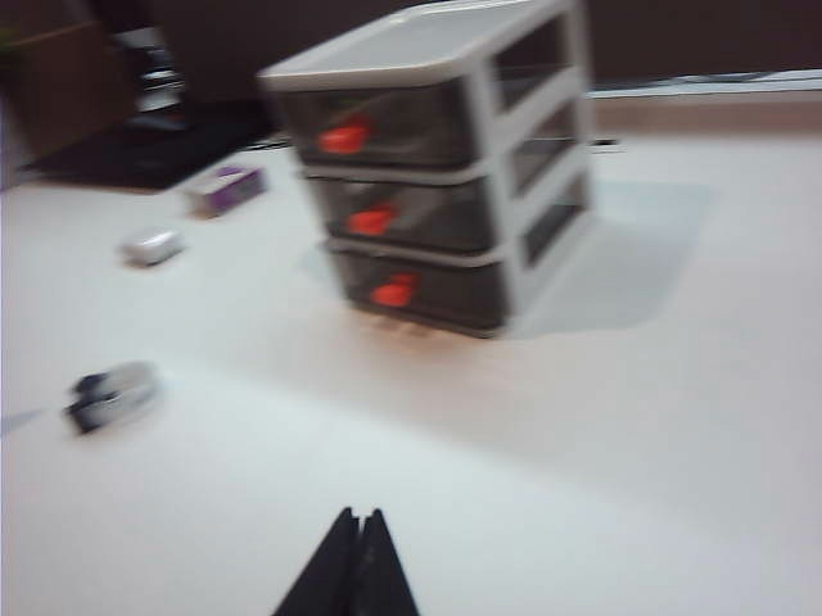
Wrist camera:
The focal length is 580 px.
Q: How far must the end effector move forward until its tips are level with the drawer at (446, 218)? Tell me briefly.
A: Close to 9.0 inches.
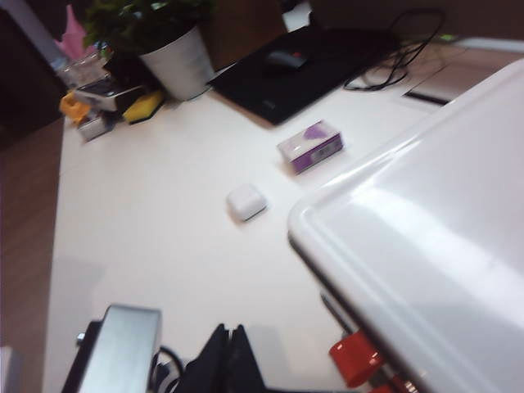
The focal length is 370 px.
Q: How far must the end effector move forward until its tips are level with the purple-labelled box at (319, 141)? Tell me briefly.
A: Close to 14.8 inches.
